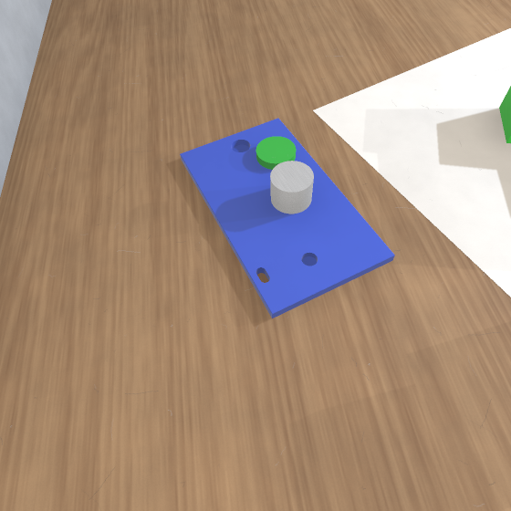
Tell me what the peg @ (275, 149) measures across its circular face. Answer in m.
0.039

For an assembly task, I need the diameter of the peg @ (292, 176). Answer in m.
0.037

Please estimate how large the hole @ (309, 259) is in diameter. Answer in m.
0.013

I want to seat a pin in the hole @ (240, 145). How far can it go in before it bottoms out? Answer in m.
0.007

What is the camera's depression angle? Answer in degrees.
56

